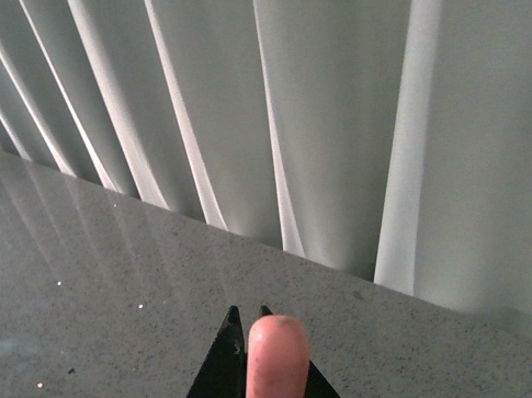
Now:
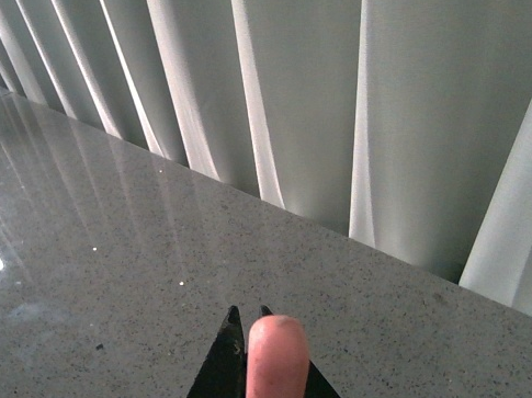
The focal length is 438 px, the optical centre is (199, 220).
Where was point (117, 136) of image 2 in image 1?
[72, 175]
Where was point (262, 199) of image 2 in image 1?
[208, 223]
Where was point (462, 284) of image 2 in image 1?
[375, 281]
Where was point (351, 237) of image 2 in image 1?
[285, 250]
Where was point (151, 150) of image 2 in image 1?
[105, 186]
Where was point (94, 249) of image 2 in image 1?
[59, 283]
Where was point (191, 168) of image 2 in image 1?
[143, 200]
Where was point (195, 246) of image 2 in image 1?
[151, 271]
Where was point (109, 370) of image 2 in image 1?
[81, 390]
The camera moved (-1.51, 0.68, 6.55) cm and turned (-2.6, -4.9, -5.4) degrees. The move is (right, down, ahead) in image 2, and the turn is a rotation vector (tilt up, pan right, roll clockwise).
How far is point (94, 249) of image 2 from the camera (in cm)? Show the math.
Same point in image 1: (59, 283)
Lens distortion: small
Corrected for the turn = (59, 283) rotated by (2.6, 4.9, 5.4) degrees = (96, 250)
Disparity in x = 96 − 94 = 2 px, too small to triangulate
Estimated depth ≈ 56.3 cm
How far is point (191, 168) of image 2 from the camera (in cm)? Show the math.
Same point in image 1: (143, 200)
Lens distortion: small
Corrected for the turn = (143, 200) rotated by (2.6, 4.9, 5.4) degrees = (184, 177)
Disparity in y = 177 − 168 = 9 px, too small to triangulate
Estimated depth ≈ 67.6 cm
